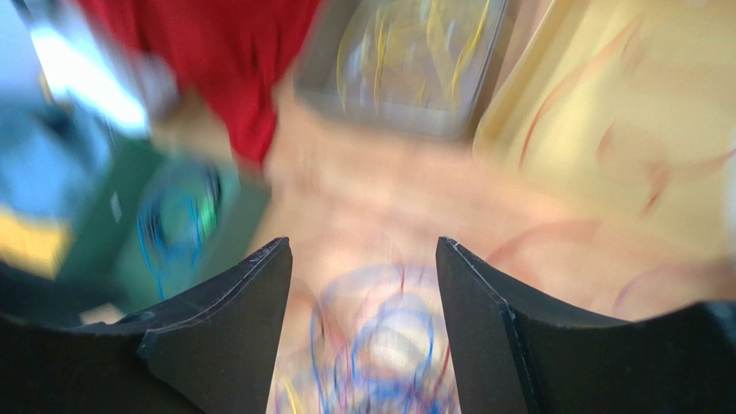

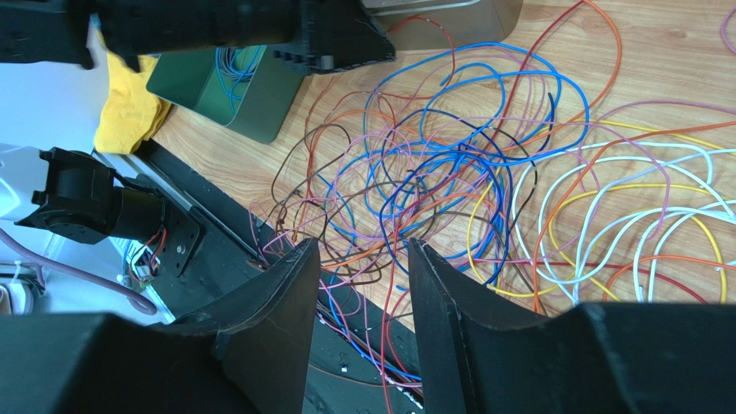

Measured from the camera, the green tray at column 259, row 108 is 38.6 centimetres away.
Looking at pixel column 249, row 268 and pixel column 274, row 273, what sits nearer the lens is pixel column 274, row 273.
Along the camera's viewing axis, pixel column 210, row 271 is 42.4 centimetres out.
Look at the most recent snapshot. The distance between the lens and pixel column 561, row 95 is 26.5 centimetres.
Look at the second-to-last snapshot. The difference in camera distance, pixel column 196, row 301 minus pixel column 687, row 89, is -20.1 centimetres.
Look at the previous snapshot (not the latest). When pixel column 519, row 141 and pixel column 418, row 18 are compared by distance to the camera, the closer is pixel column 519, row 141.
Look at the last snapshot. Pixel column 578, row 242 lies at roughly 23.7 centimetres from the camera.
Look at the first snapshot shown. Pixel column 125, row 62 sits 33.9 centimetres from the camera.
